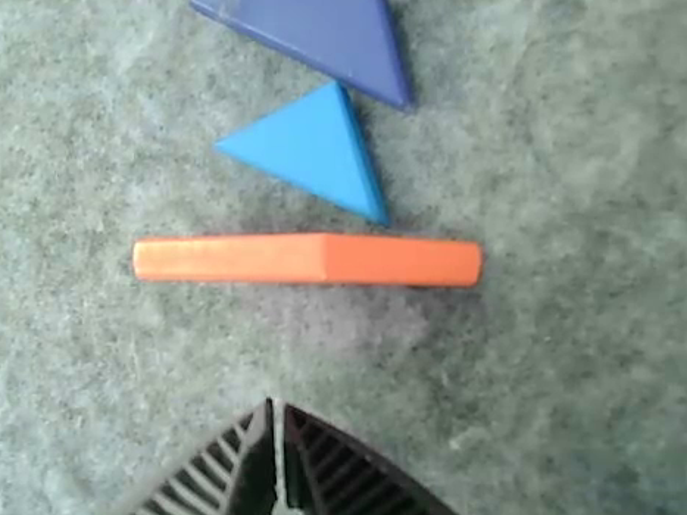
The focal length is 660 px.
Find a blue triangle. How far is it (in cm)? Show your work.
Position in the image: (308, 147)
Edges: (300, 187), (345, 90)
Apparent size = √((345 - 300)² + (187 - 90)²) = 107 px
Real size ≈ 2.6 cm
Depth = focal length × real size / apparent size = 660 × 2.6 / 107 = 16.0 cm
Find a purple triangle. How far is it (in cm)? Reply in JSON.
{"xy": [308, 19], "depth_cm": 16.7}
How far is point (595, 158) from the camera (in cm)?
15.0
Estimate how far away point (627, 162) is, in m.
0.15
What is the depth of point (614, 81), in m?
0.15
